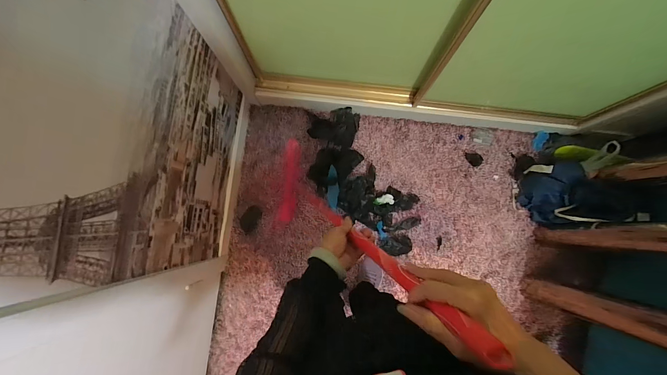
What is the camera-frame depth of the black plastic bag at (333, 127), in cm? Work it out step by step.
Edges: (307, 129), (358, 129)
Actual size across the line of sight ~ 21.7 cm
Apparent size = 358 - 307 = 51 px
Focal length ~ 300 px
Distance = focal length * actual size / apparent size = 300 * 21.7 / 51 = 127.6 cm
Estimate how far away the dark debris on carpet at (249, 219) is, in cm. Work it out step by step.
Edges: (259, 206), (242, 231)
Actual size across the line of sight ~ 12.5 cm
Apparent size = sqrt((259 - 242)**2 + (231 - 206)**2) = 30 px
Distance = focal length * actual size / apparent size = 300 * 12.5 / 30 = 125.0 cm
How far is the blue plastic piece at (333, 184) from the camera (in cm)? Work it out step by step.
Edges: (333, 165), (332, 209)
Actual size across the line of sight ~ 18.0 cm
Apparent size = sqrt((333 - 332)**2 + (209 - 165)**2) = 44 px
Distance = focal length * actual size / apparent size = 300 * 18.0 / 44 = 122.7 cm
